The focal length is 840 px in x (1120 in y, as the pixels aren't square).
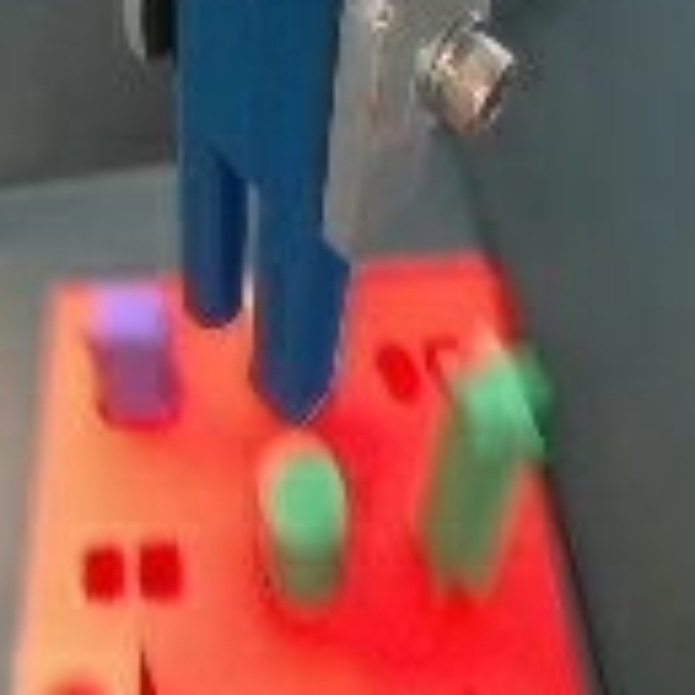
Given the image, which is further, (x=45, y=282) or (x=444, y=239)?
(x=444, y=239)

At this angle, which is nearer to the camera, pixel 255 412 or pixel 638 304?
pixel 255 412

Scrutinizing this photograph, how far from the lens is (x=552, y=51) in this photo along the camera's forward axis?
19.90 inches

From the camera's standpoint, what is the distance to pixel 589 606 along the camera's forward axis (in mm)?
424

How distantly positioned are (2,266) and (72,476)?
157 millimetres

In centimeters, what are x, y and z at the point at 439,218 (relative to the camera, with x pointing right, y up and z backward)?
(5.5, 6.0, -52.7)

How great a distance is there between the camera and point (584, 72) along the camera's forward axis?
48.5cm

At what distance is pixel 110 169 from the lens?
52.4 centimetres

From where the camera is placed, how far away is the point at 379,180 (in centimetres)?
12.1

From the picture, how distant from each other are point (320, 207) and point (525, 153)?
15.36 inches

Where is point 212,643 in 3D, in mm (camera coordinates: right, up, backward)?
(-58, -94, -359)

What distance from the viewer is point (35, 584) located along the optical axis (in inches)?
14.22

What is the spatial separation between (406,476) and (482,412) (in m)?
0.106

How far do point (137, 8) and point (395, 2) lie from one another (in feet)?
0.178

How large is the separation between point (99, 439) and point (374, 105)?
313mm

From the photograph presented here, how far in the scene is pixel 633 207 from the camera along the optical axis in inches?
17.64

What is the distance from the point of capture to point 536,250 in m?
0.486

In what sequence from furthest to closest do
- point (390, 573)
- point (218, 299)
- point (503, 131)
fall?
point (503, 131)
point (390, 573)
point (218, 299)

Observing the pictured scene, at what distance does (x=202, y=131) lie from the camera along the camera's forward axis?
148 millimetres

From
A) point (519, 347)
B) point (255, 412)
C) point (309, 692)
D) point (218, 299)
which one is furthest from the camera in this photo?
point (519, 347)

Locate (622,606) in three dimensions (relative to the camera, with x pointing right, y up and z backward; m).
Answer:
(0.124, -0.088, -0.413)

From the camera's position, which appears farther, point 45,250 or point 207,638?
point 45,250

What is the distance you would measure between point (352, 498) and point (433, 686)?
0.228 ft
